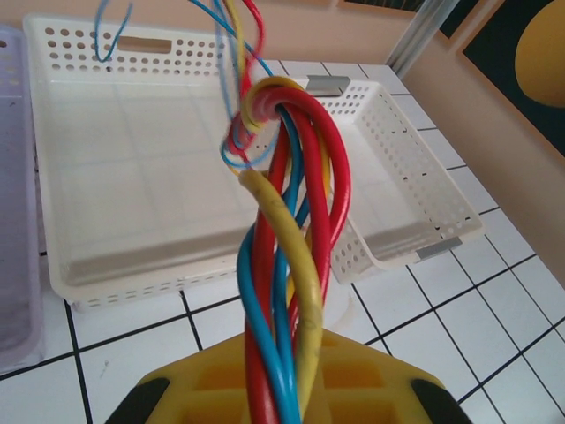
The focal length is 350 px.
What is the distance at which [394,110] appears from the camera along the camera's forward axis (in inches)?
21.70

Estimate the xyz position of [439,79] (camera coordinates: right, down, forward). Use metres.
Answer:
(0.347, -0.293, 0.759)

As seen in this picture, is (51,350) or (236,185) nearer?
(51,350)

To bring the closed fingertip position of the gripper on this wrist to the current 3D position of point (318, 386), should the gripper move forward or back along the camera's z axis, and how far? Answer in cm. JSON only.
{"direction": "back", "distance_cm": 3.3}

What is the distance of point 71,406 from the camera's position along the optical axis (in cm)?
27.6

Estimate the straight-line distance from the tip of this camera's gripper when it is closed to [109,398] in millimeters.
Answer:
269

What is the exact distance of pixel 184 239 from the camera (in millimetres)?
384

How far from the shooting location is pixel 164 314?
33.9 centimetres

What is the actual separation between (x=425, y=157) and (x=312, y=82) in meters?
0.201

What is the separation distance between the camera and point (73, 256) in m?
0.333

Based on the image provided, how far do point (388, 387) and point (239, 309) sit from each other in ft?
1.047

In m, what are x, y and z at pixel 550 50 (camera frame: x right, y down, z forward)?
(0.460, -0.278, 0.590)

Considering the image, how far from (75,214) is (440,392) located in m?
0.381

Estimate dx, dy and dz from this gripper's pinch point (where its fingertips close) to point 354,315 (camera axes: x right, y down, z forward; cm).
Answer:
(8.6, 8.6, 31.8)

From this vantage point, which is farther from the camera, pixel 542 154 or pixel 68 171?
pixel 542 154

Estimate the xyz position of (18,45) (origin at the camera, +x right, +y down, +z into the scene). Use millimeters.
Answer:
(-275, -176, 362)

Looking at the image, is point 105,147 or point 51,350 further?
point 105,147

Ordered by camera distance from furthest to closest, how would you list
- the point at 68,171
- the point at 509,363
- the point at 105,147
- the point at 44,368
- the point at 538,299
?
the point at 538,299
the point at 509,363
the point at 105,147
the point at 68,171
the point at 44,368

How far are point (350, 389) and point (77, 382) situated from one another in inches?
12.08

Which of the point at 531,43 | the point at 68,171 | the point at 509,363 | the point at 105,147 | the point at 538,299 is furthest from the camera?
the point at 531,43

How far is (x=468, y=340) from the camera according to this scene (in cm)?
45.1

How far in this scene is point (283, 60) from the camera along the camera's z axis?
664 millimetres

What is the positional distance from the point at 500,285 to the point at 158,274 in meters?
0.508

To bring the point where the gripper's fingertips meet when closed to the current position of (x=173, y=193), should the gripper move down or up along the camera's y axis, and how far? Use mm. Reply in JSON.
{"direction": "up", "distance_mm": 59}

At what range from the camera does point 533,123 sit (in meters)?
0.629

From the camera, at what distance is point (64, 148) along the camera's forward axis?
0.391 meters

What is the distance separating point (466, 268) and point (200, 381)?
54.6cm
